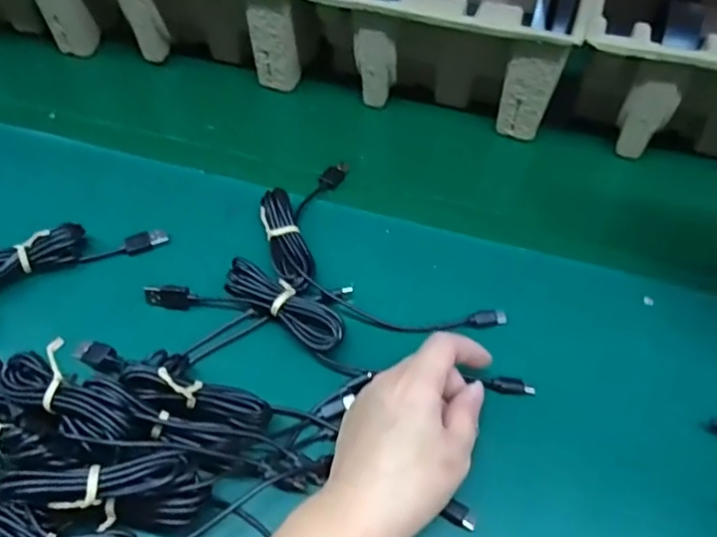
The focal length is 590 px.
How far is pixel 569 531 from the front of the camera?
33.1 centimetres

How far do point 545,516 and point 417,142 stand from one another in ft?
1.095

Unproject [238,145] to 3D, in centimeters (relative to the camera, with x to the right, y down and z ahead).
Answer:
(-12.0, -12.3, 58.9)

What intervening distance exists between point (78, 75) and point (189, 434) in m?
0.453

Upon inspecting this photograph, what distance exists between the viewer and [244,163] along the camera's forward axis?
1.935 ft

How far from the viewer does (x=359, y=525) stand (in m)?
0.265

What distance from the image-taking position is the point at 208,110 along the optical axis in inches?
23.52

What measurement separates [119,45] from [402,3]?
31.4 centimetres

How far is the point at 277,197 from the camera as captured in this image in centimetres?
44.6

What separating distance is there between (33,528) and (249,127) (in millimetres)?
402

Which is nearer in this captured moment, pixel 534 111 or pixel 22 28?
pixel 534 111

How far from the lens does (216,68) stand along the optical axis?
1.938ft

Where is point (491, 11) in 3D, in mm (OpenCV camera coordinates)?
(101, -196, 449)

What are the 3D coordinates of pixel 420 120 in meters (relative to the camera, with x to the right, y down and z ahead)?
(0.057, -0.138, 0.547)

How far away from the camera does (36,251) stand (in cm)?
41.1

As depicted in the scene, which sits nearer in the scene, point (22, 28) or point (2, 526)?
point (2, 526)

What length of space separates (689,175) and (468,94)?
0.201 m

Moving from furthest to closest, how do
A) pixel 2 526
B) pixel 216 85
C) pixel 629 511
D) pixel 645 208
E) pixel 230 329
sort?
1. pixel 216 85
2. pixel 645 208
3. pixel 230 329
4. pixel 629 511
5. pixel 2 526

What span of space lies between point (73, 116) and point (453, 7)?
41.4cm

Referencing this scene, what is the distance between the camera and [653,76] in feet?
1.442

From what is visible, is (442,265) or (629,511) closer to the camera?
(629,511)

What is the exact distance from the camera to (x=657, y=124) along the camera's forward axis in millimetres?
471

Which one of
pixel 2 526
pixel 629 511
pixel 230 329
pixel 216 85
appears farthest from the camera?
pixel 216 85
